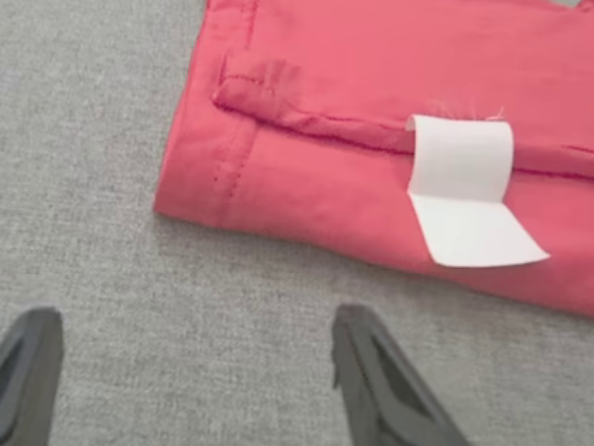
3D distance between point [330, 283] and point [33, 115] - 98mm
distance camera to point [33, 115] - 192mm
lens-to-point [330, 283] distance - 165mm
point [122, 381] camera distance - 134mm
nearer of point [71, 416] and point [317, 251] - point [71, 416]
sensor-to-point [91, 329] distance - 141mm
point [586, 387] camera depth - 159mm
